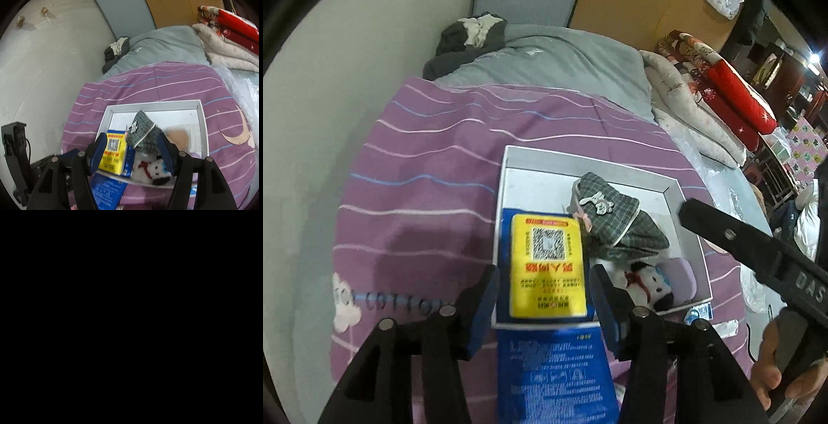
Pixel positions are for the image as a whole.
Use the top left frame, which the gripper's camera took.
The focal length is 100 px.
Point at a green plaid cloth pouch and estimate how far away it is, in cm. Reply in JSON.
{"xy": [143, 134], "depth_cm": 19.6}
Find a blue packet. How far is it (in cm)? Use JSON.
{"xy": [106, 189], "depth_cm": 16.5}
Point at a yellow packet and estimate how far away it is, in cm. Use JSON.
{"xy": [114, 153], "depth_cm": 21.6}
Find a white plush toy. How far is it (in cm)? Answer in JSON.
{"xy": [152, 169], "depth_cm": 15.8}
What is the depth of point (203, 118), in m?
0.178
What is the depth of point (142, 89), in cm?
30.3
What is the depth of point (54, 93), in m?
0.379
